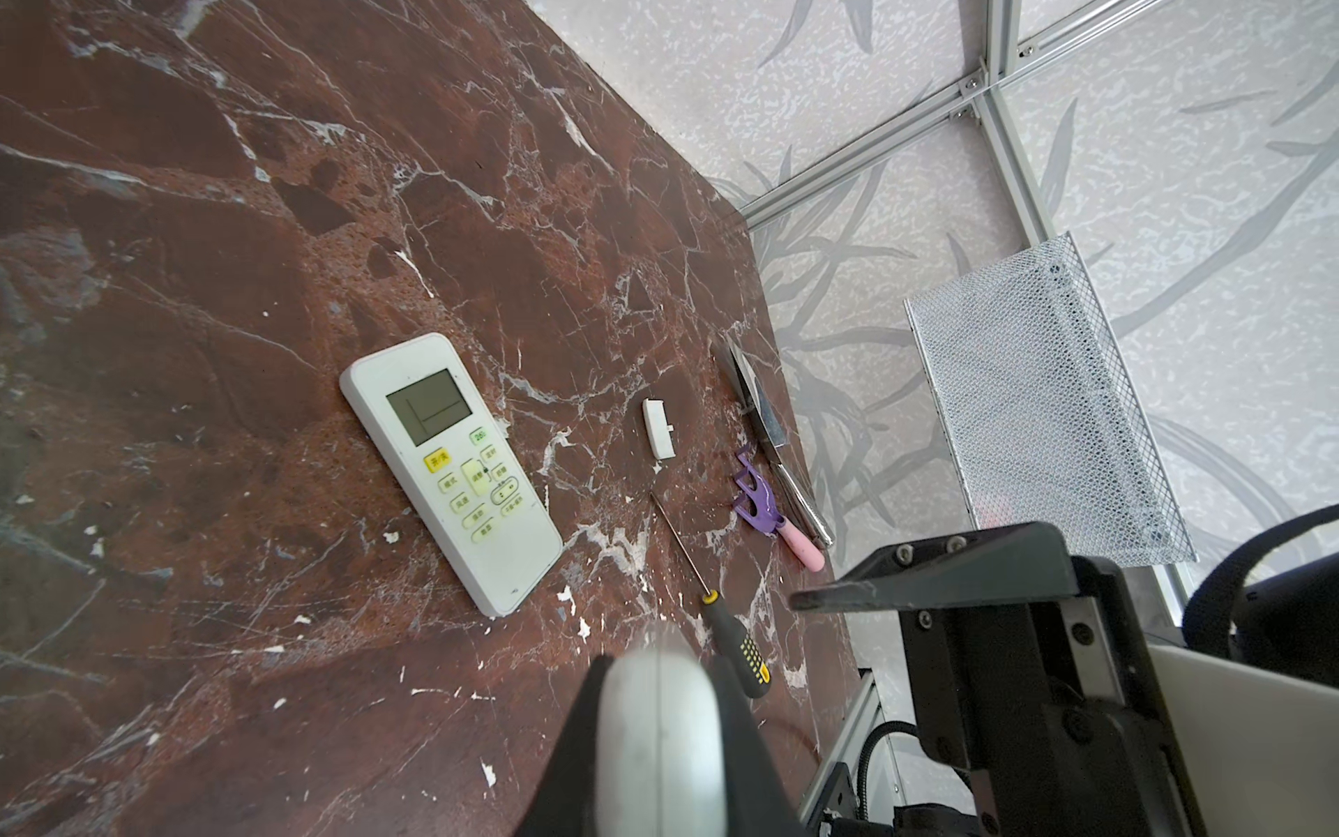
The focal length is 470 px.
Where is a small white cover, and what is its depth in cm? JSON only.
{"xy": [659, 427], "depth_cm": 40.6}
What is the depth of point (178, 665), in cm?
14.9
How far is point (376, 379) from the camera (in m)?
0.207
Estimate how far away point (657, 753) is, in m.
0.057
